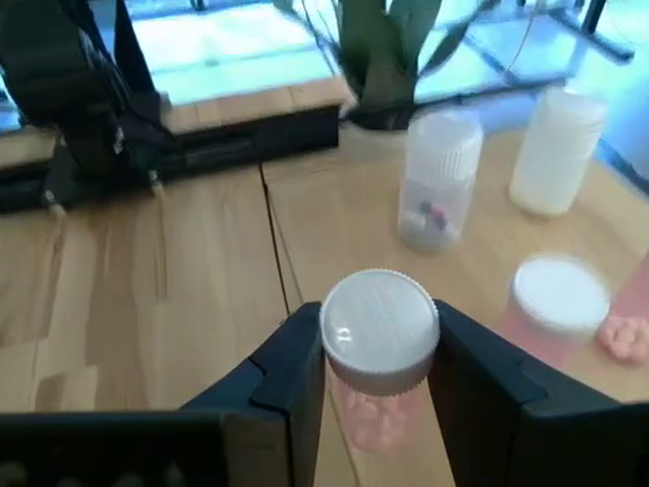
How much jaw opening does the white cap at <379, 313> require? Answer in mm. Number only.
24

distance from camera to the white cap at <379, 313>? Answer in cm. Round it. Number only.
9

